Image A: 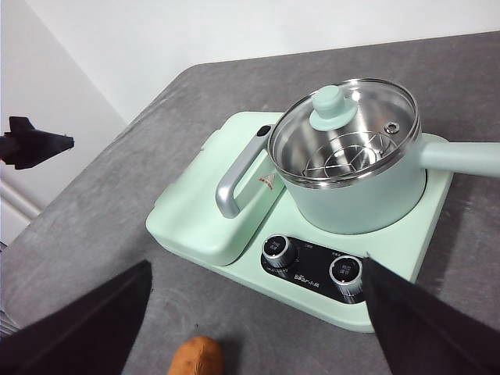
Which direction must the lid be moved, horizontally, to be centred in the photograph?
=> Left
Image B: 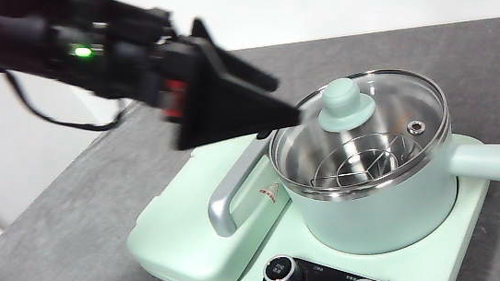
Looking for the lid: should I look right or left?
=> Right
